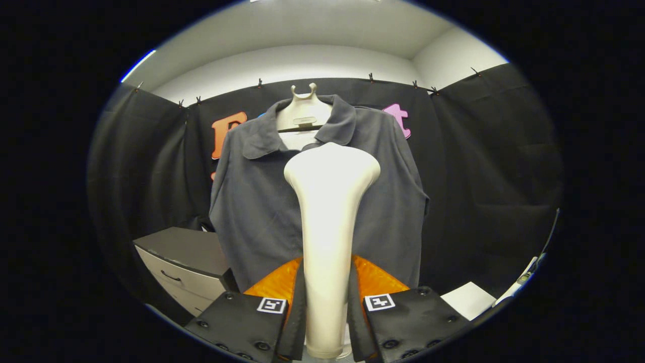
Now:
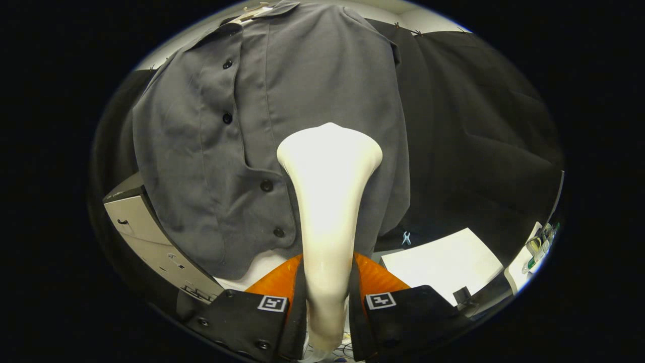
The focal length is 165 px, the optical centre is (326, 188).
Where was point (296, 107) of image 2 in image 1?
[363, 252]
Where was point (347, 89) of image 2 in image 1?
[394, 241]
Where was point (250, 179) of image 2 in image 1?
hidden
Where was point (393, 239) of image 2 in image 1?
hidden
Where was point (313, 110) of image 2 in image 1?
[372, 254]
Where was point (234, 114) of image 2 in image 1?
hidden
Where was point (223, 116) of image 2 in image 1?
hidden
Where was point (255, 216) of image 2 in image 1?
hidden
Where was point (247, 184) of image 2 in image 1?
hidden
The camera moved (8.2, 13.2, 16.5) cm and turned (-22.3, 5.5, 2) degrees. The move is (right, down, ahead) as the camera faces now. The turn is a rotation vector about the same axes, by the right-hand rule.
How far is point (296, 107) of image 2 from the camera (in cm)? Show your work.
In image 1: (363, 252)
Lens distortion: too large to triangulate
Estimated depth ≈ 17.5 cm
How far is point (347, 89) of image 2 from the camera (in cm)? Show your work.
In image 1: (394, 241)
Lens distortion: too large to triangulate
Estimated depth ≈ 16.7 cm
